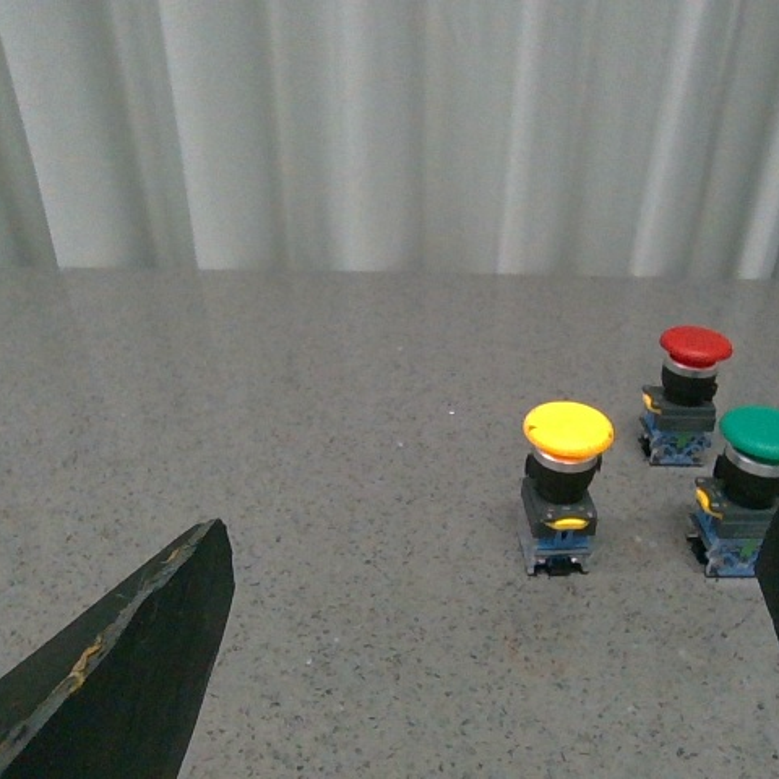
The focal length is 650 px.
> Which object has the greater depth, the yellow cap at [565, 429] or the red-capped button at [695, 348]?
The red-capped button
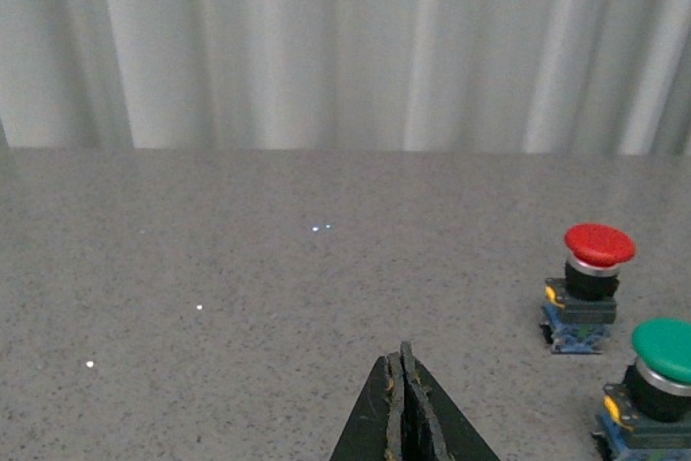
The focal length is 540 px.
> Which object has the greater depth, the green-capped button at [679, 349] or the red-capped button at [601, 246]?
The red-capped button
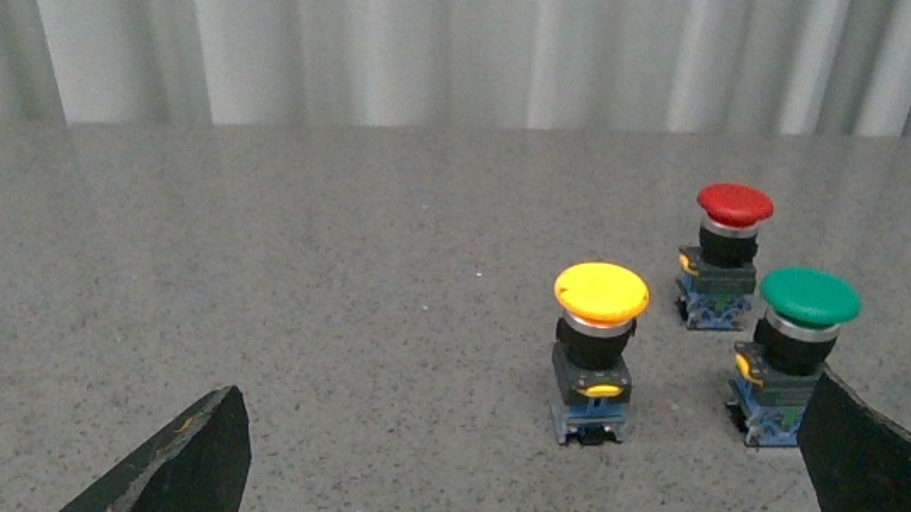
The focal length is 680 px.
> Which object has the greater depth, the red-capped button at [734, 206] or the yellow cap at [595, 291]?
The red-capped button
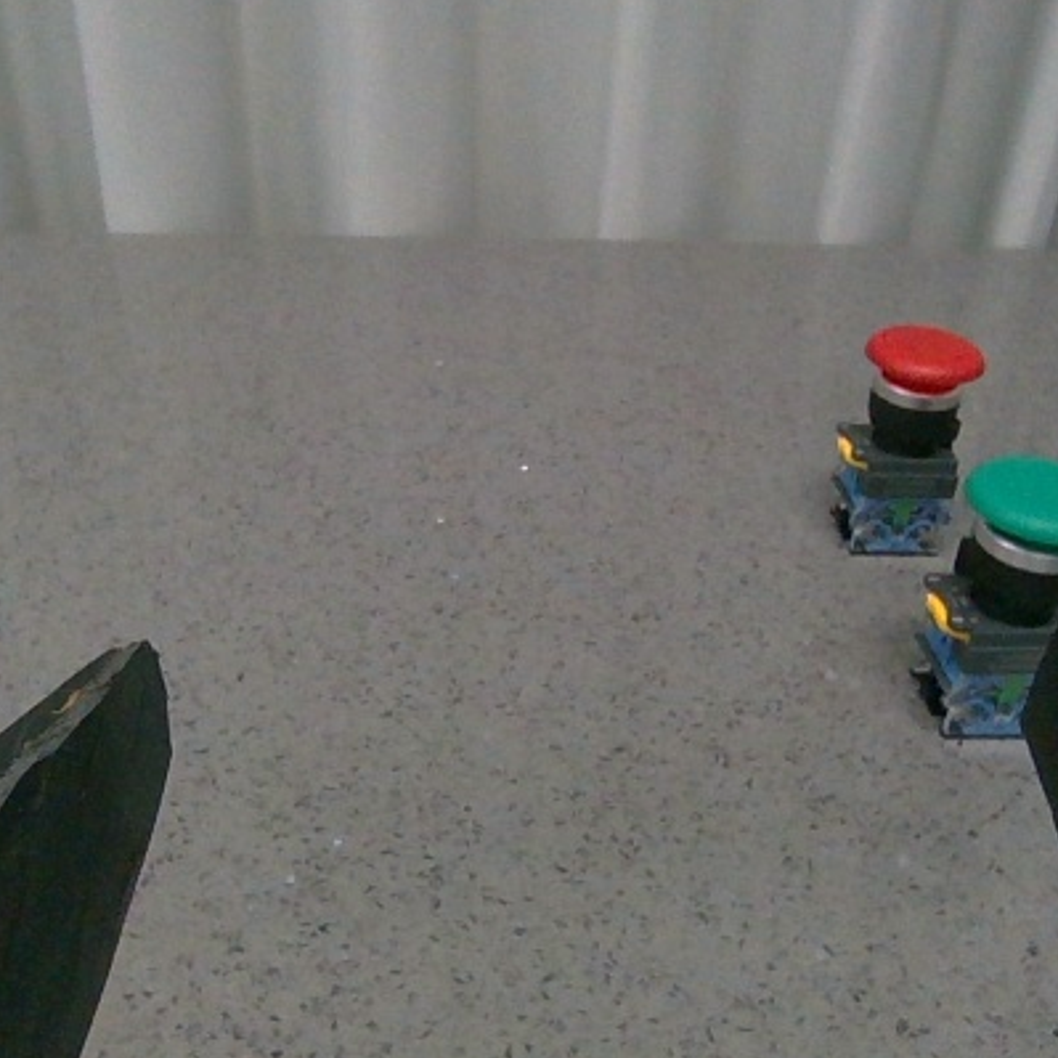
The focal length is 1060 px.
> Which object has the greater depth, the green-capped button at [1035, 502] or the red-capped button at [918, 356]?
The red-capped button
